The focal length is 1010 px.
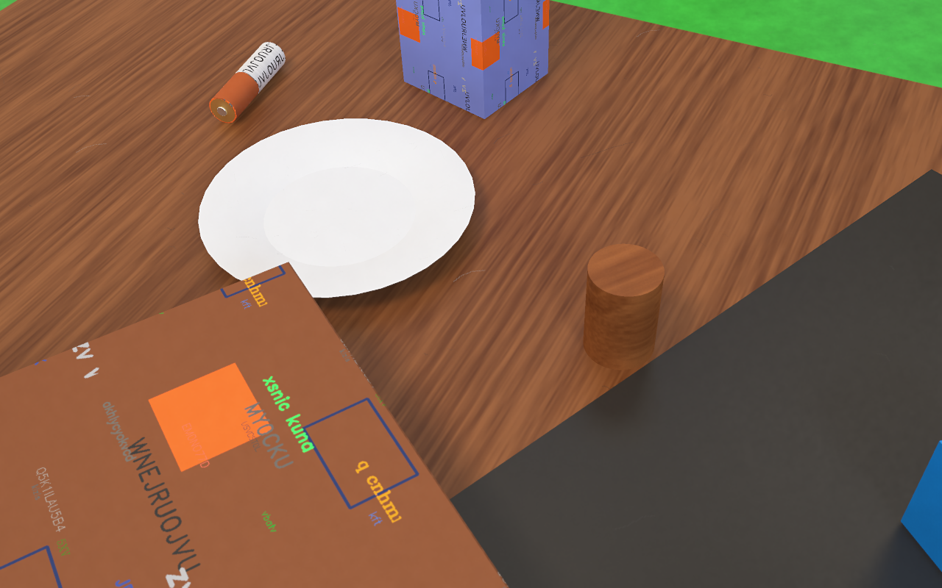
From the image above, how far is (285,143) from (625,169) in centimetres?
19.3

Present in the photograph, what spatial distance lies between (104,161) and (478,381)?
0.28 metres

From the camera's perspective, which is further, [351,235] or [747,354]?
[351,235]

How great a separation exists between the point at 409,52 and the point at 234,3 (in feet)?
0.57

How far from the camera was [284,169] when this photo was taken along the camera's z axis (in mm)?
569

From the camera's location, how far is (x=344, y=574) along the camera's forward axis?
33.9cm

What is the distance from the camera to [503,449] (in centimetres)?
43.9

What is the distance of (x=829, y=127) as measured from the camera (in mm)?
591

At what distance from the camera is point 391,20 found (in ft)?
2.28

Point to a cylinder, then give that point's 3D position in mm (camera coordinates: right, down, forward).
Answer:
(622,306), at (65, 5, 438)

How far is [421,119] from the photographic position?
61.2cm

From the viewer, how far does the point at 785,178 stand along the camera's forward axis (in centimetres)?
56.0

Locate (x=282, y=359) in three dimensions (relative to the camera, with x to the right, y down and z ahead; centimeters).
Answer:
(-7.6, 2.6, 40.8)

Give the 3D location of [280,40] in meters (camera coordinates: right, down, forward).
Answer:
(-0.128, -0.170, 0.682)

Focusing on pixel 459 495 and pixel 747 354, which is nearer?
pixel 459 495

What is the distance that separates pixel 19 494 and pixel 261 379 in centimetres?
9.6

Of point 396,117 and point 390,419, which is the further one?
point 396,117

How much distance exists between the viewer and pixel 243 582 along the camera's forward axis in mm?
338
